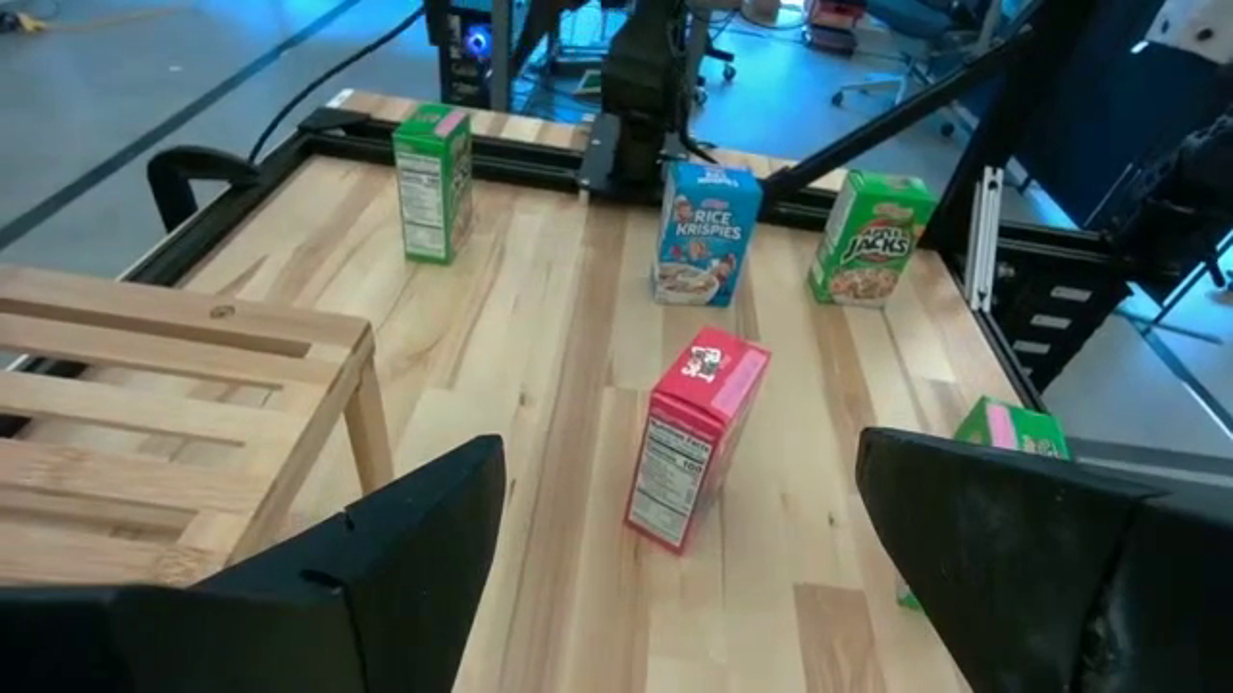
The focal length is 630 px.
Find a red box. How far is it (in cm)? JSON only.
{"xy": [698, 441], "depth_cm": 32.3}
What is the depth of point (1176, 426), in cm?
188.7
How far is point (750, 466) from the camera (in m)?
0.452
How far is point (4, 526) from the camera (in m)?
0.172
